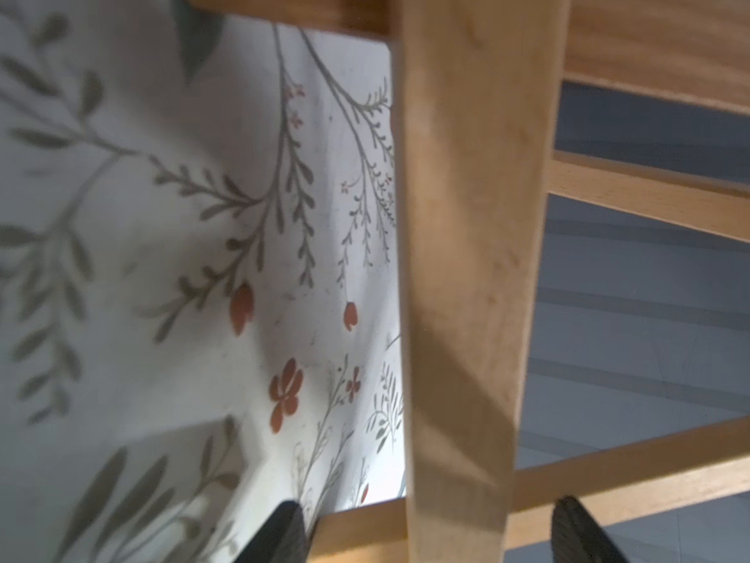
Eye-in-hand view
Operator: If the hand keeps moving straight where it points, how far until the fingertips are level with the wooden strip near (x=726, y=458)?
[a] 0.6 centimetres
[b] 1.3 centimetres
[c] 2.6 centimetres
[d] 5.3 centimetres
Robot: [c] 2.6 centimetres
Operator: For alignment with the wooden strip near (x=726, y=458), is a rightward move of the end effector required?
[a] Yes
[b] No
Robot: [a] Yes
